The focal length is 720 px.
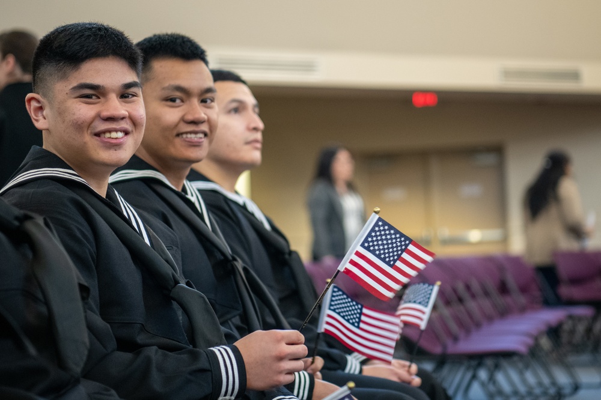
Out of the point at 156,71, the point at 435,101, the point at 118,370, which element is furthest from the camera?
the point at 435,101

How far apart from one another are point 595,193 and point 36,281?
10185mm

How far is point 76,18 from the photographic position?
712 centimetres

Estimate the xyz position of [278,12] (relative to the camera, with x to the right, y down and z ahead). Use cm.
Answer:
(-25, -210, 802)

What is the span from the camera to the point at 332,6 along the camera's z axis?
825 centimetres

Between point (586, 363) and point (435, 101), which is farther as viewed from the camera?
point (435, 101)

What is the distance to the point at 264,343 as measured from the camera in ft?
5.58

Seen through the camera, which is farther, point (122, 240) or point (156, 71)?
point (156, 71)

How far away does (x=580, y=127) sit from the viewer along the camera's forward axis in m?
10.4

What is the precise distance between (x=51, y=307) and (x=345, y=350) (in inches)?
82.1

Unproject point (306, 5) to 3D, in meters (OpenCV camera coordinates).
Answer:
(0.07, -2.22, 8.14)

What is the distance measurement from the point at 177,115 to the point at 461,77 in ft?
21.7

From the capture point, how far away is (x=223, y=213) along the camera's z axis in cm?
279

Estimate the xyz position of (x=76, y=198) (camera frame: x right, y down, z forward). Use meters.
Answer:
(-0.51, 0.00, 1.63)

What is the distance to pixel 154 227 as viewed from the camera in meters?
2.04

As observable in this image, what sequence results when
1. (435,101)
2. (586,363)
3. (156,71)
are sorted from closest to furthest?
1. (156,71)
2. (586,363)
3. (435,101)

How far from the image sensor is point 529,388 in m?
4.97

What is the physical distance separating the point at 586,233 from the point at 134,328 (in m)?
7.13

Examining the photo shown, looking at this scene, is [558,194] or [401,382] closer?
[401,382]

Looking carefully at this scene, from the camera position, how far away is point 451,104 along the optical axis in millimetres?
10562

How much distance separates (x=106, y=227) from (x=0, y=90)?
192 centimetres

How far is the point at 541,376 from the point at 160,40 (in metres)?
4.96

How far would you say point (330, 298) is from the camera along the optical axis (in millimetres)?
2531
